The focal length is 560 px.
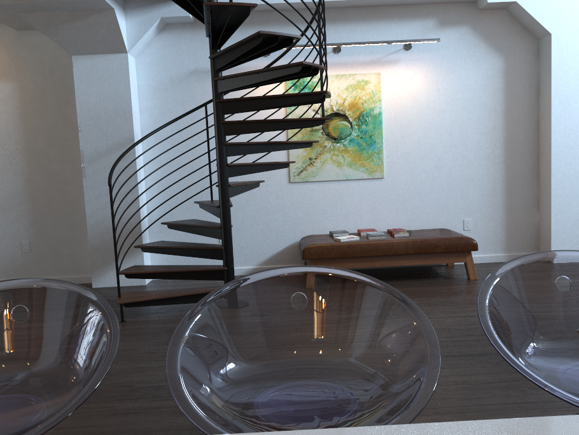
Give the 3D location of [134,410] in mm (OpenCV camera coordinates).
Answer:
(-824, 1026, 2995)

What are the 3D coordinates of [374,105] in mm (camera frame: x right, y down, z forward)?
(975, -1284, 6487)

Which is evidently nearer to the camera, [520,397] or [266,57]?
[520,397]

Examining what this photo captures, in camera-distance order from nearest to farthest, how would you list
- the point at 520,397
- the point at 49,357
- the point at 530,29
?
the point at 49,357
the point at 520,397
the point at 530,29

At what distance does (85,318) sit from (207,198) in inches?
211

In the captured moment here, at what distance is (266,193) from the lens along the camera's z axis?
6.58 meters

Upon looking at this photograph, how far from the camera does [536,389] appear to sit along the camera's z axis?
2.99 meters

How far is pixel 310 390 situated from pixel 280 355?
13 cm

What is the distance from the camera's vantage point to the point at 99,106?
618 cm

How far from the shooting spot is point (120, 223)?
6.30 meters

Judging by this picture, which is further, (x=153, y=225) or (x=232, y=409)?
(x=153, y=225)

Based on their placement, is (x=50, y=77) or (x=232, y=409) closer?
(x=232, y=409)

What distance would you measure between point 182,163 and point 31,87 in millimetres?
1891

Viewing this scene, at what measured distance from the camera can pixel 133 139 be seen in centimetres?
621

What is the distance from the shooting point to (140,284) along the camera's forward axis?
20.9 feet

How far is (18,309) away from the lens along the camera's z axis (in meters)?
5.46

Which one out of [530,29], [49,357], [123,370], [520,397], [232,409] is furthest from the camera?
[530,29]

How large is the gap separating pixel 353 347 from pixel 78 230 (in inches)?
234

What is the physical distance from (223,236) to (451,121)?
312cm

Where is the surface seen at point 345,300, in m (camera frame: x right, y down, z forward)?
(0.13, 0.19, 1.28)

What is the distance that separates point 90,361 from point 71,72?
233 inches

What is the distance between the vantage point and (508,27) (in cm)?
643

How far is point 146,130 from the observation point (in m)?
6.50
